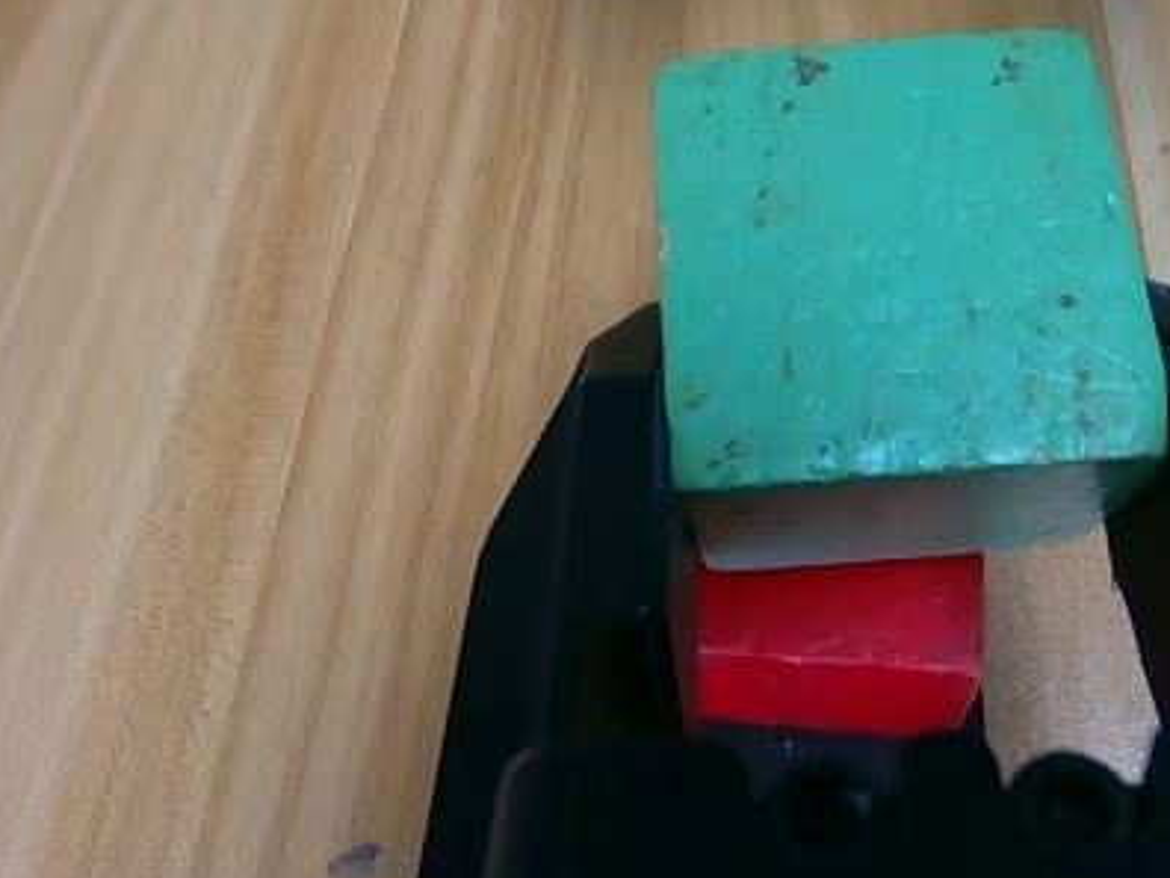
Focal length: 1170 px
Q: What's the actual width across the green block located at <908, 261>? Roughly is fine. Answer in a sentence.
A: Side to side, the width of the green block located at <908, 261> is about 4 cm.
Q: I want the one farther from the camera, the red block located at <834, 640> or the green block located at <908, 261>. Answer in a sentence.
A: Of the red block located at <834, 640> and the green block located at <908, 261>, the more distant from the viewpoint is the red block.
